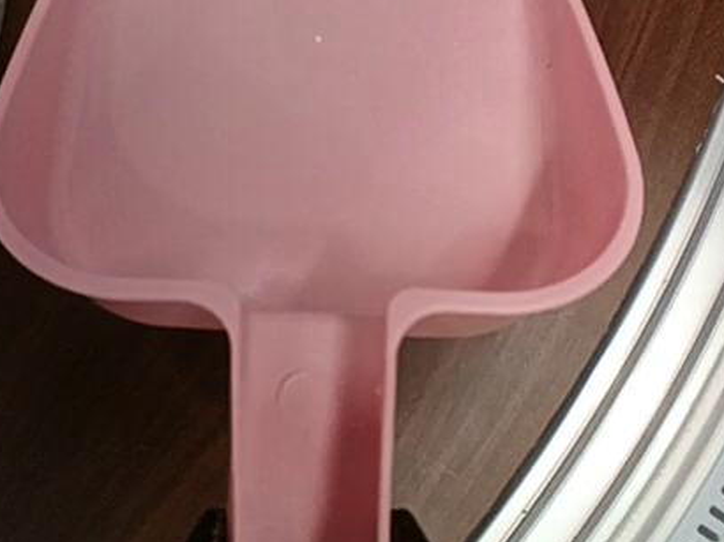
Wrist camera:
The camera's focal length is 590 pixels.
Operator: The surface at (399, 429) closer than 600 millimetres to the lens?
Robot: yep
Operator: What's the depth of the surface at (663, 445) in this frame? A rough figure will do. Tell me briefly.
Robot: Its depth is about 256 millimetres.
Operator: The surface at (320, 226) and the surface at (2, 419): which is further from the camera? Tell me briefly.
Robot: I think the surface at (2, 419).
Operator: How far are the surface at (320, 226) and the surface at (650, 511) from each other? A rough figure will do. Tell me briefly.
Robot: I get 231 millimetres.
Operator: How much distance separates the camera from the surface at (668, 309)? A rough figure will do. Tell me briefly.
Robot: Roughly 262 millimetres from the viewpoint.
